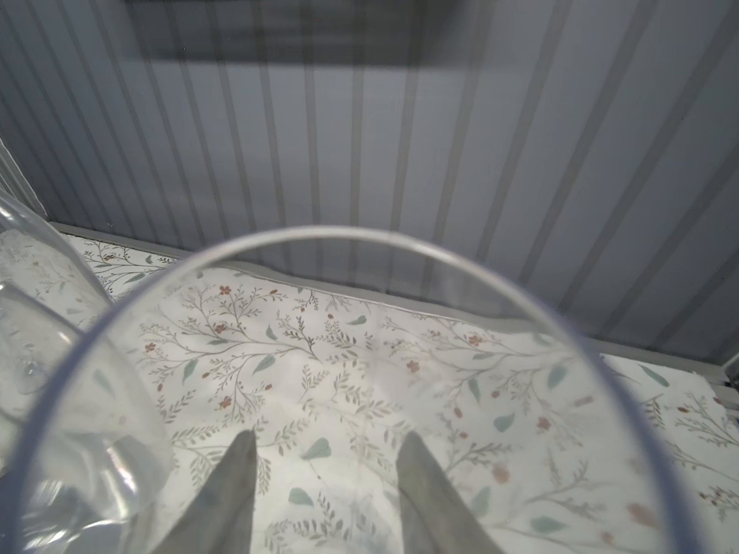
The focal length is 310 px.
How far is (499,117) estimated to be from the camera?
0.327 m

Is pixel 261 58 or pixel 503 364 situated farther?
pixel 503 364

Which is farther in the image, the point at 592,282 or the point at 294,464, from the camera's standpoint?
the point at 592,282

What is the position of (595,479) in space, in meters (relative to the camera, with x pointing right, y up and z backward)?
(0.197, -0.169, -0.309)

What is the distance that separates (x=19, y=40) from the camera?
0.378 meters

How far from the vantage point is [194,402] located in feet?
1.052

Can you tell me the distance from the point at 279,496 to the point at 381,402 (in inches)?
5.18

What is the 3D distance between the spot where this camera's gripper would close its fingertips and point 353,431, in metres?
0.247

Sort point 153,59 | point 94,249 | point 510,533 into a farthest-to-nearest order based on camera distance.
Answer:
point 94,249 > point 153,59 > point 510,533

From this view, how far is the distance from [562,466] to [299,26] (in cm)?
47.4

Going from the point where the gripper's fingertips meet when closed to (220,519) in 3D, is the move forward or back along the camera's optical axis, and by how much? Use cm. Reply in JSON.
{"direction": "back", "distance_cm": 3.7}

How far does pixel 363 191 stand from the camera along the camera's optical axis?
40.5 centimetres

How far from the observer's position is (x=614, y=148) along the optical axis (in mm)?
325

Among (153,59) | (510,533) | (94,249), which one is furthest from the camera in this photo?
(94,249)

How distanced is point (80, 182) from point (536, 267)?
77.5 centimetres

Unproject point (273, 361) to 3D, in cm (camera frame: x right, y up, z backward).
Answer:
(-12.0, -9.7, -37.0)

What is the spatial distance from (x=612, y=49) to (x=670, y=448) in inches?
13.42

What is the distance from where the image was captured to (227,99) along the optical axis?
0.371m

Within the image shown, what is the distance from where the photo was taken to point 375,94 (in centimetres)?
33.5

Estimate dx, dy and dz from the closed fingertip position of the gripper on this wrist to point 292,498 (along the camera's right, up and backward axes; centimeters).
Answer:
(-5.6, -13.4, -17.6)

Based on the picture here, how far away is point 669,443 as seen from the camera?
33.8 cm

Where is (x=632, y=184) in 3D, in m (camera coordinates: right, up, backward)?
(0.254, 0.086, -0.340)

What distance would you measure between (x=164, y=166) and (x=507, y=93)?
479mm

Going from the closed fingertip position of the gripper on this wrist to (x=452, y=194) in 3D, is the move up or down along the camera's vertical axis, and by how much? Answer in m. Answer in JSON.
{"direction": "up", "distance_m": 0.141}

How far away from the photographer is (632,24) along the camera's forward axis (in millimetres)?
272

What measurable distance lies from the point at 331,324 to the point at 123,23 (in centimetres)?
44.1

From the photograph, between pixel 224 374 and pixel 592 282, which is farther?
pixel 592 282
